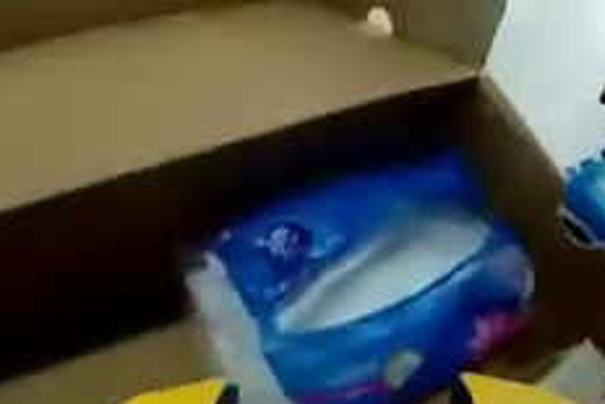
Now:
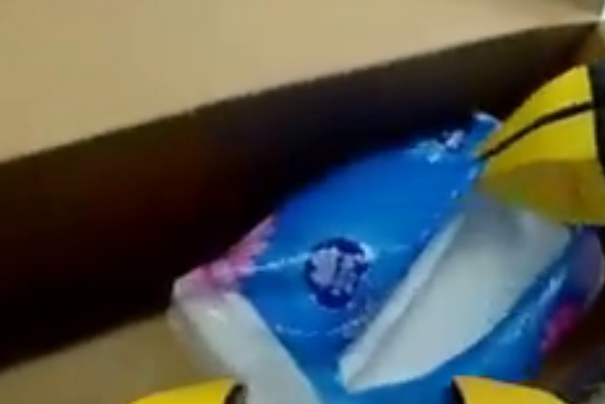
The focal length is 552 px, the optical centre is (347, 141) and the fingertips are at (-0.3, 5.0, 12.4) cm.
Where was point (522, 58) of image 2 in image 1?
[411, 113]
